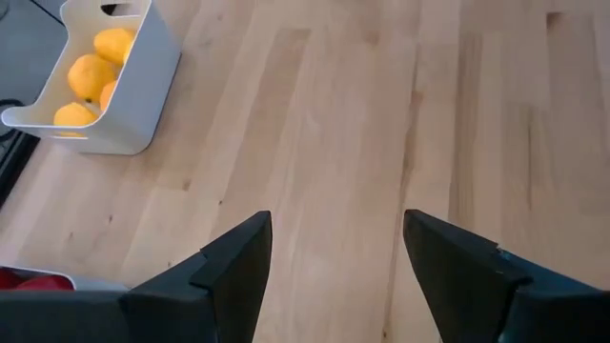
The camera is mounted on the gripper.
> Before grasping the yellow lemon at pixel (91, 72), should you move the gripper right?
No.
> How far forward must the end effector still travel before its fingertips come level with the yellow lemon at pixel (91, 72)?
32.2 cm.
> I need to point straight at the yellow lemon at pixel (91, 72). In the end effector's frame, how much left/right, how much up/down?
Left: 29.2 cm; up: 4.4 cm.
